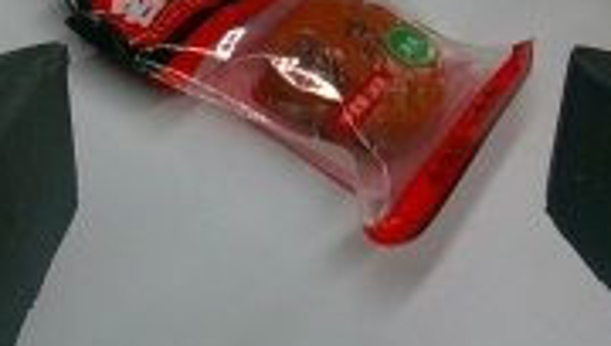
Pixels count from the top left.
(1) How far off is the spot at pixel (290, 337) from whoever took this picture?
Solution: roughly 19.6 cm
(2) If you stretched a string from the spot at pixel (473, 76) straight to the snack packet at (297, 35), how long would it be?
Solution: roughly 6.2 cm
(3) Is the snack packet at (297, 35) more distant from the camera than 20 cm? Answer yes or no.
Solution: yes
